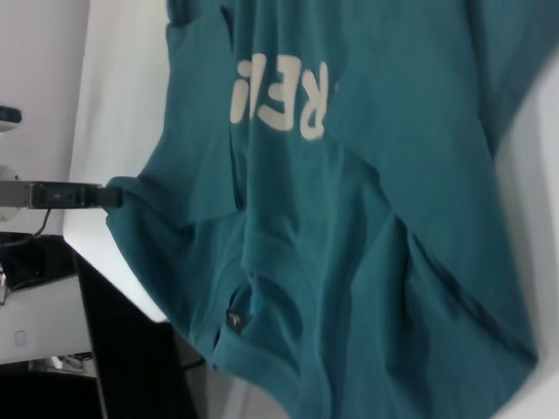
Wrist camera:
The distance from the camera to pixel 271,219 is 394 mm.
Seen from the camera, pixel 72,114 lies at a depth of 981 mm.
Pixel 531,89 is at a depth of 254 mm.
